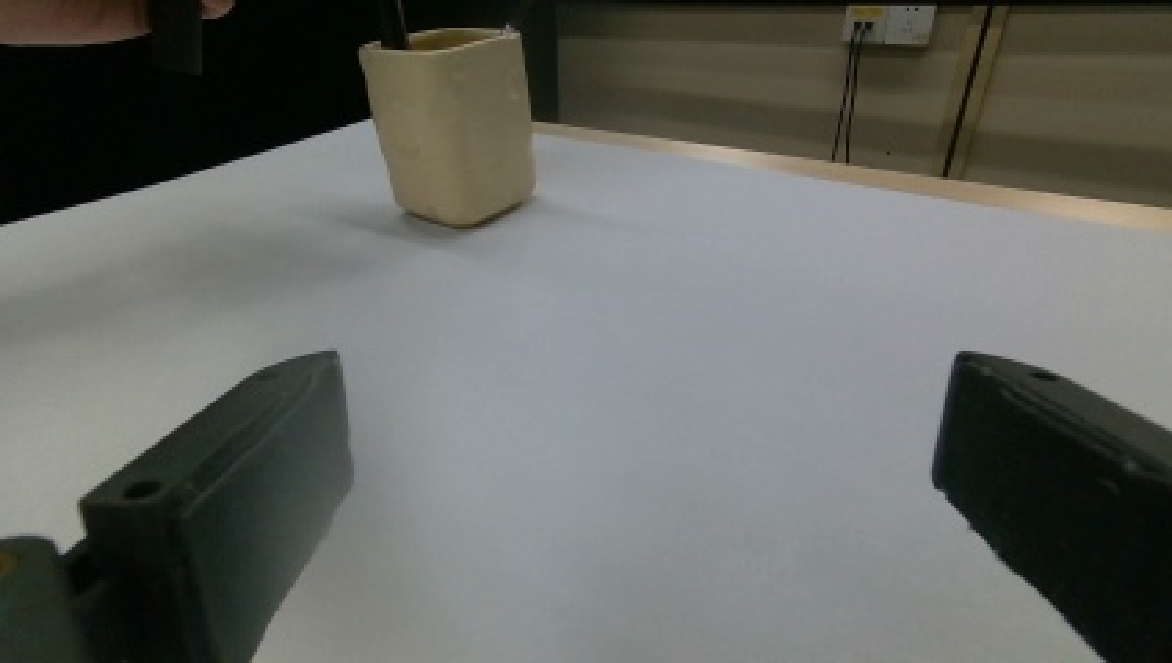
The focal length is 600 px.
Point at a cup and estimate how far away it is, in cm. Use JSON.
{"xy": [449, 125], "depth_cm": 35.3}
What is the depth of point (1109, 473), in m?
0.07
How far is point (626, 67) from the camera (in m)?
1.64
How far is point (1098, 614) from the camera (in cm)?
6.9
